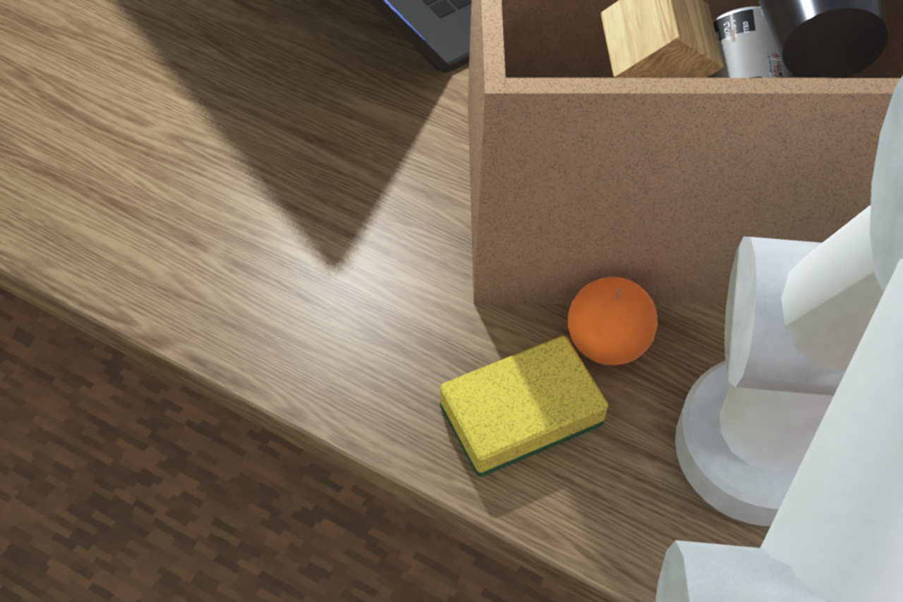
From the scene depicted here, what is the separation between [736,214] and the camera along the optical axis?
81.5 centimetres

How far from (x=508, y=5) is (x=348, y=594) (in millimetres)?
778

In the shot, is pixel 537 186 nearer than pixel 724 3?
Yes

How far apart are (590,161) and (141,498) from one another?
3.008 ft

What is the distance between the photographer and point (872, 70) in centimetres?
89.4

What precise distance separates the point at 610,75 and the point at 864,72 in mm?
189

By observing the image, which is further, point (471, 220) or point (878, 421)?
point (471, 220)

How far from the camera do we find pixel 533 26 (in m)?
0.927

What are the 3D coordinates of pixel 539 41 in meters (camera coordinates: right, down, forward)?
(0.067, -0.197, 0.940)

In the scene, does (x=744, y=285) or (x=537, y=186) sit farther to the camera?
(x=537, y=186)

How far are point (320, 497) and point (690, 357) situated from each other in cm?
72.8

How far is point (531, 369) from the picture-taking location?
2.745 feet

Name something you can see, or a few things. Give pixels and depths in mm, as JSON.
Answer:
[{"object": "sponge", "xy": [522, 405], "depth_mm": 821}]

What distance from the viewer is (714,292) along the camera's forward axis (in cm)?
89.1

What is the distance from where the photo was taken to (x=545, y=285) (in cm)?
88.0

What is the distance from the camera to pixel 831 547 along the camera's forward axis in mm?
383

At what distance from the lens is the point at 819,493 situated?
1.294 feet

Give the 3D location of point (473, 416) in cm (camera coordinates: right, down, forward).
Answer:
(1.4, 7.6, 81.6)
